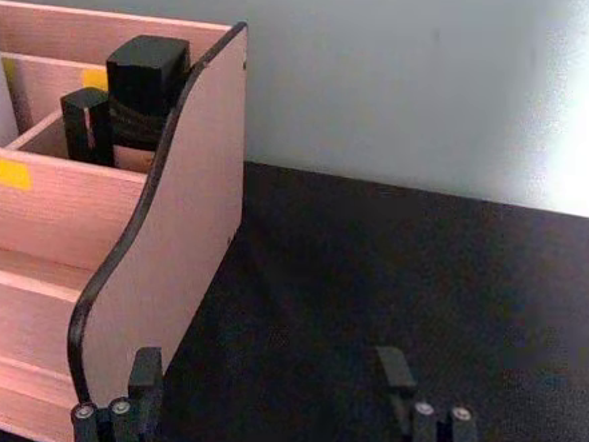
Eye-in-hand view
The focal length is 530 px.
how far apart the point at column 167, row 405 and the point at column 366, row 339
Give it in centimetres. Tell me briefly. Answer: That's roughly 11.0 centimeters.
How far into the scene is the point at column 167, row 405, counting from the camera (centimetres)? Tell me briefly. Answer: Roughly 24.9 centimeters.
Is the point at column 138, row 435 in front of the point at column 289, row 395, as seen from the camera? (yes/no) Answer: yes
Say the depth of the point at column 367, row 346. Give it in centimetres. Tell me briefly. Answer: About 28.7 centimeters from the camera.
